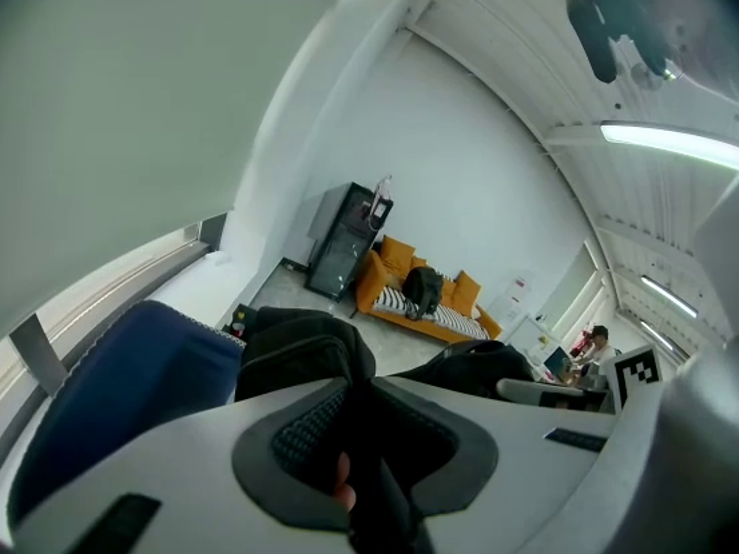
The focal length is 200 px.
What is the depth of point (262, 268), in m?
1.16
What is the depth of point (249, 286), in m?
0.95
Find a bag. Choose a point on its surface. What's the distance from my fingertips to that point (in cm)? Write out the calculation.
Where the fingertips would meet: at (368, 373), depth ≈ 11.0 cm
Bag: at (422, 285), depth ≈ 161.0 cm
Forward = object depth − fingertip depth = 161.0 − 11.0 = 150.0 cm
Right of the fingertips ≈ 55.6 cm
Down from the fingertips ≈ -1.9 cm
Total distance = √(forward² + right² + down²) = √(150.0² + 55.6² + (-1.9)²) = 160.0 cm
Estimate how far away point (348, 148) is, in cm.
157.1
